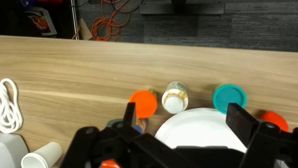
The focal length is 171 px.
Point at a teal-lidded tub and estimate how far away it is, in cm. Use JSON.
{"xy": [229, 98], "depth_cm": 28.0}
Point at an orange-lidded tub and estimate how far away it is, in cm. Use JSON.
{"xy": [143, 104], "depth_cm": 30.8}
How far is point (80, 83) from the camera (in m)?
0.38
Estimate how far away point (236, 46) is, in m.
1.28
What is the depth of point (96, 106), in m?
0.39
